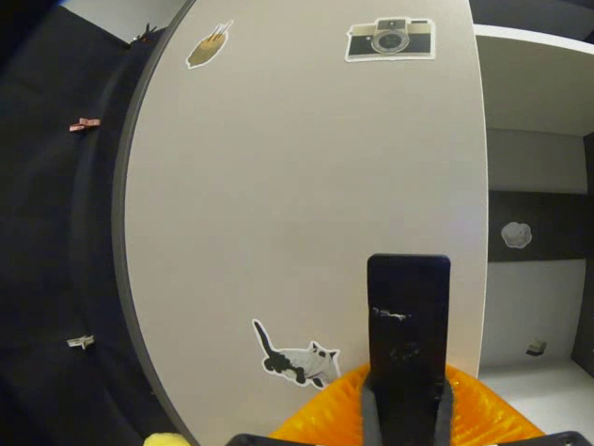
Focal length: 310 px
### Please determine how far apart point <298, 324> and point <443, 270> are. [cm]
Approx. 9.8 cm

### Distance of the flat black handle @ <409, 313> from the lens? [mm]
Approx. 102 mm

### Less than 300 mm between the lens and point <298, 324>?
Yes

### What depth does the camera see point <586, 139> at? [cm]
Approx. 29.3 cm

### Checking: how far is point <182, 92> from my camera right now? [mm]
Approx. 202 mm

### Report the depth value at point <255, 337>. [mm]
Approx. 178 mm

